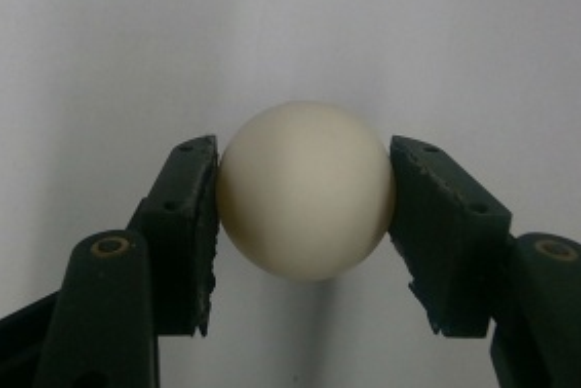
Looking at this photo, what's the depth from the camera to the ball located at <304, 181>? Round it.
0.08 meters.
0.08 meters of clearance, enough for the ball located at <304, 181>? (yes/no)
Yes.
